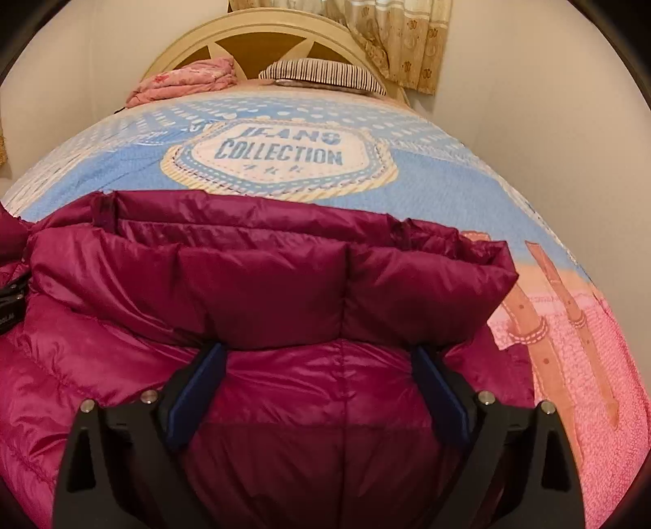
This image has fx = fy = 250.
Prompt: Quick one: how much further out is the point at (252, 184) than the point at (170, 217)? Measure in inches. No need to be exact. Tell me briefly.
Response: 4 inches behind.

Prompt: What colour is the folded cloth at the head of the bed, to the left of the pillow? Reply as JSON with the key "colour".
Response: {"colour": "pink"}

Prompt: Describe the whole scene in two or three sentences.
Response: A gripper with two black jaws is holding or touching a shiny, quilted burgundy item in front of a bed. The bed has a blue and pink printed cover, with a striped pillow and a folded pink cloth near a rounded headboard. Pale walls and part of a patterned curtain are visible behind it.

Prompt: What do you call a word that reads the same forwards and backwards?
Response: A palindrome

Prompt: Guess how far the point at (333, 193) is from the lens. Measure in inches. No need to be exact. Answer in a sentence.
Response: It's 9 inches away.

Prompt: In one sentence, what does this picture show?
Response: It shows a puffy burgundy item at a gripper's jaws, with a made bed behind it in a pale-walled room.

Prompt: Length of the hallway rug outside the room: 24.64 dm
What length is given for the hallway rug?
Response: 24.64 dm

